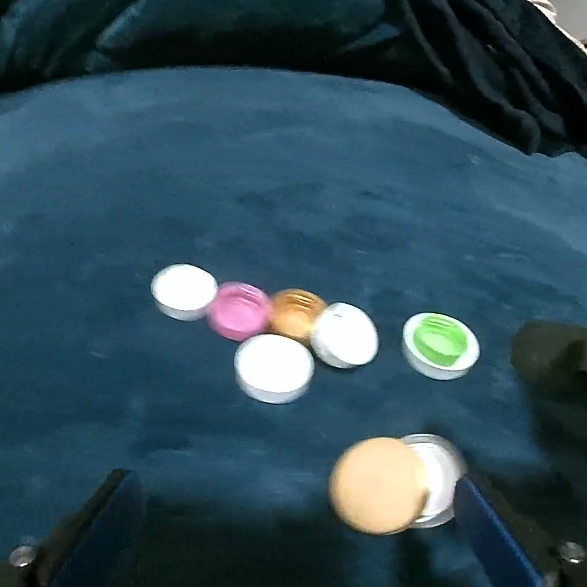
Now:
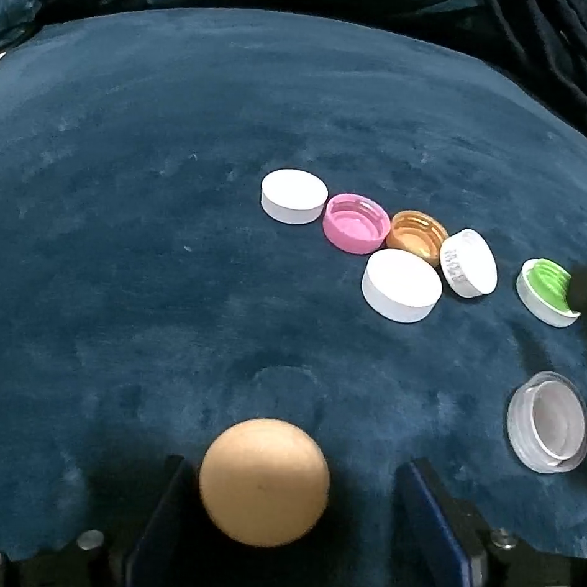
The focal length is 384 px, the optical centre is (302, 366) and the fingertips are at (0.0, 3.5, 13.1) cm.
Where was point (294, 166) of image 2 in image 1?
[187, 259]
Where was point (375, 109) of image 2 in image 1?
[279, 176]
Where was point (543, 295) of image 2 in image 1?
[424, 353]
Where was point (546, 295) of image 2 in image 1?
[427, 352]
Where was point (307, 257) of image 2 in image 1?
[195, 349]
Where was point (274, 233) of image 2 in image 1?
[169, 331]
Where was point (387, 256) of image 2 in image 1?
[257, 343]
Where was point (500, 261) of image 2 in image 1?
[387, 321]
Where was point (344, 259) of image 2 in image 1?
[227, 347]
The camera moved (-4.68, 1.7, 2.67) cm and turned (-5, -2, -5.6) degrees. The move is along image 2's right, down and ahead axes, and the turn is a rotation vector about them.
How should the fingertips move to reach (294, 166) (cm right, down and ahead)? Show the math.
Same point in image 1: (187, 259)
Lens distortion: large, but it has little effect on this depth
With the camera's turn undone = (187, 259) rotated by (5, 2, 5.6) degrees = (211, 213)
Parallax in x = 211 - 294 = -83 px
Pixels from centre = 211 - 302 = -91 px
Depth = (focal length × move right - pixels from centre × move ahead) / parallax = (384 × (-4.68) - (-91) × 2.67) / (-83) = (-1797.12 - (-242.97)) / (-83) = -1554.15 / (-83) = 18.7 cm
Right of the camera ≈ -0.4 cm
Down from the camera ≈ -10.8 cm
From the fingertips = (right, down, depth) - fingertips = (-0.4, -10.8, 18.7) - (0.0, 3.5, 13.1) = (-0.4, -14.3, 5.6) cm
Would closing now pinch that exact spot? no
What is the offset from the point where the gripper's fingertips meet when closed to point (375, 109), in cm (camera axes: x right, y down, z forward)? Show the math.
Same point in image 1: (279, 176)
Lens distortion: too large to triangulate
Depth by eye ≈ 23.3 cm
Right of the camera ≈ 5.4 cm
Down from the camera ≈ -19.0 cm
From the fingertips = (right, down, depth) - fingertips = (5.4, -19.0, 23.3) - (0.0, 3.5, 13.1) = (5.4, -22.5, 10.2) cm
Would closing now pinch that exact spot? no
